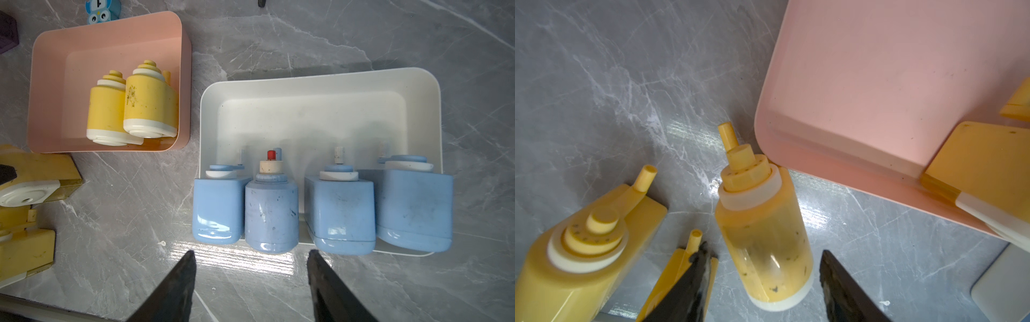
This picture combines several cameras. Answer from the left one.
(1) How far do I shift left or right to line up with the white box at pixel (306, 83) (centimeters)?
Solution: Should be 6.6 cm to the right.
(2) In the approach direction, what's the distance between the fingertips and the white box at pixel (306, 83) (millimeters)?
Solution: Around 179 mm to go.
